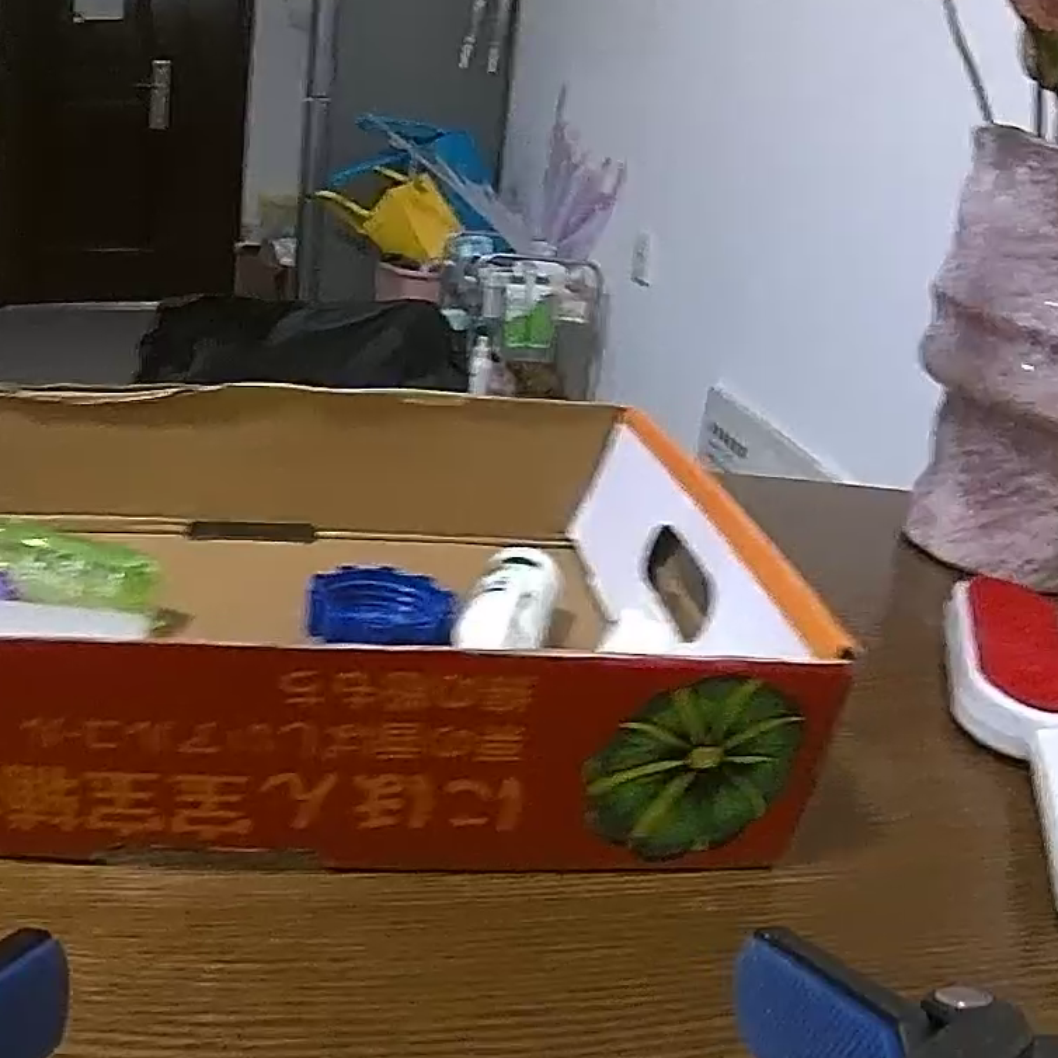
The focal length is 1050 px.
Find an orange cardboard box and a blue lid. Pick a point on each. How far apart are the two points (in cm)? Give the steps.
Orange cardboard box: pixel (240, 772), depth ~ 25.7 cm
Blue lid: pixel (379, 604), depth ~ 37.9 cm
Difference in the image plane ~ 5.9 cm
Depth difference = 37.9 - 25.7 = 12.2 cm
Total distance = sqrt(difference in the image plane**2 + depth difference**2) = sqrt(5.9**2 + 12.2**2) = 13.6 cm
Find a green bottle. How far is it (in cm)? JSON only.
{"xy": [35, 553], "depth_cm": 36.9}
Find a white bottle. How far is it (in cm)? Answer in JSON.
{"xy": [508, 598], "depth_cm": 36.2}
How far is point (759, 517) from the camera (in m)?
0.555
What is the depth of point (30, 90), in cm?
382.6
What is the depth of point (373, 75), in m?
2.565
